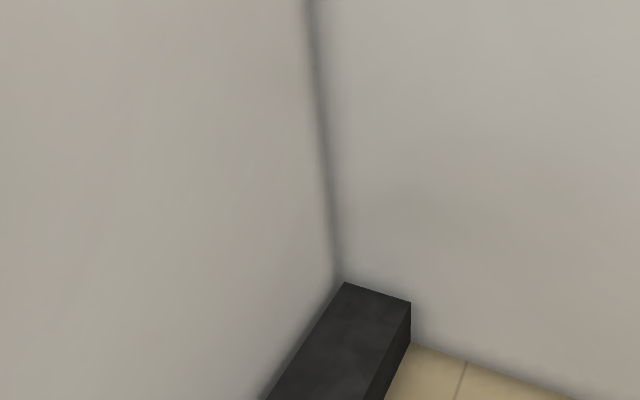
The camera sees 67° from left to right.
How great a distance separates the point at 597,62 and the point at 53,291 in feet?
1.477

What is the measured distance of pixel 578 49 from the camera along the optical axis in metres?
0.410

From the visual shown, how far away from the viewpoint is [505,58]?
0.442 metres

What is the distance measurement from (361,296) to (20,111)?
0.523 metres

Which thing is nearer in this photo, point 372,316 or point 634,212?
point 634,212

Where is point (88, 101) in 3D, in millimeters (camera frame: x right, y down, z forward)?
(-146, -62, 306)

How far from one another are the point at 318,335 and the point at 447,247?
0.209 meters

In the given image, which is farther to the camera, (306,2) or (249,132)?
(306,2)

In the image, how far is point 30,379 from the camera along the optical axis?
31.0cm

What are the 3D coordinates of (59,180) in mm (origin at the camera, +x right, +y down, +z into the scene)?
(-161, -12, 300)

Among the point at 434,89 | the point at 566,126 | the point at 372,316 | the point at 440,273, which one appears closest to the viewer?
the point at 566,126

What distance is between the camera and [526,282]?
0.569 metres

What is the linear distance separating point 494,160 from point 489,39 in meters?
0.125

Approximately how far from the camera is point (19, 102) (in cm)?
26.9

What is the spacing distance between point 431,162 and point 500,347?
286mm

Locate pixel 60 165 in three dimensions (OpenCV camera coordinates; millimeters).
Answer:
(-159, -21, 298)

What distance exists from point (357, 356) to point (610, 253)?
1.027 ft

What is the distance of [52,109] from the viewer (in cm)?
28.6

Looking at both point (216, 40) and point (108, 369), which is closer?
point (108, 369)

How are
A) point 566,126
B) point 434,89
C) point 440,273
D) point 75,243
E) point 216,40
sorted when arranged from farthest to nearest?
1. point 440,273
2. point 434,89
3. point 566,126
4. point 216,40
5. point 75,243

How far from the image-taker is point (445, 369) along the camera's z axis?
68.8 centimetres

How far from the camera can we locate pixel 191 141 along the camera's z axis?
1.295 feet

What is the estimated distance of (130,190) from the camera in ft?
1.148
